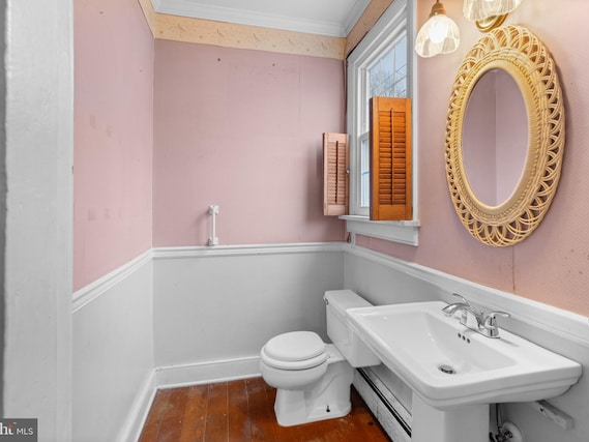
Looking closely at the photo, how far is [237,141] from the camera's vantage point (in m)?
2.18

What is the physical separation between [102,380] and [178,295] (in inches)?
36.2

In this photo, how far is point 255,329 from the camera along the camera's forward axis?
2.23 meters

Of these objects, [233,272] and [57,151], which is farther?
[233,272]

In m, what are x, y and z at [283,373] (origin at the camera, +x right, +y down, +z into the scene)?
(-0.06, 0.82, 1.61)

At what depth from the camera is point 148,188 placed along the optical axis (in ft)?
6.43

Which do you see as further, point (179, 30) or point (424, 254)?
point (179, 30)

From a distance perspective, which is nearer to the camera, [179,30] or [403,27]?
[403,27]

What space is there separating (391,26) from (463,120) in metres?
0.91

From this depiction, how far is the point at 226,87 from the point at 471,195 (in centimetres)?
177

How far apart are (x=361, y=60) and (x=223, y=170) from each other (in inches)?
49.6

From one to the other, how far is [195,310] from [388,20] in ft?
7.30

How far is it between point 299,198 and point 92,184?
143 centimetres

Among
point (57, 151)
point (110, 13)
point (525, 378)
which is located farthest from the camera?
point (110, 13)

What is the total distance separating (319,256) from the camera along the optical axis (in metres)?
2.34

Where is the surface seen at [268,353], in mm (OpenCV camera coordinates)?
(-147, 749, 1697)

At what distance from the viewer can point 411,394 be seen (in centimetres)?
148

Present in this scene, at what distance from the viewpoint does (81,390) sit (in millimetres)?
1015

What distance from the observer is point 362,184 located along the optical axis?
2.19 metres

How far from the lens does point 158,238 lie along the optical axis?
2.07m

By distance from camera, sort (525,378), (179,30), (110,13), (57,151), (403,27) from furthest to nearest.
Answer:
(179,30) → (403,27) → (110,13) → (525,378) → (57,151)

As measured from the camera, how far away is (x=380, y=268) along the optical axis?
1852mm

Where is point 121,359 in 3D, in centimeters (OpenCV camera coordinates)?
(-82, 66, 143)
